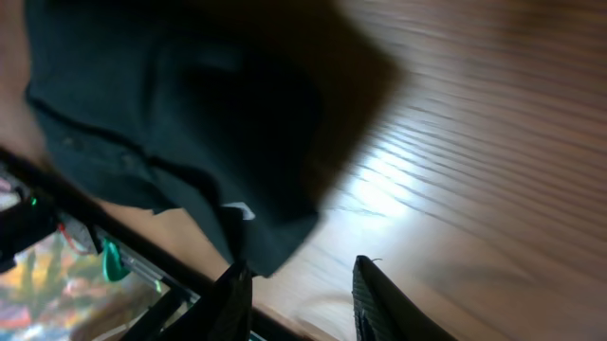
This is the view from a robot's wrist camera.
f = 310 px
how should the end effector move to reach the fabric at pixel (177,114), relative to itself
5.6 cm left, 3.6 cm up, 6.4 cm forward
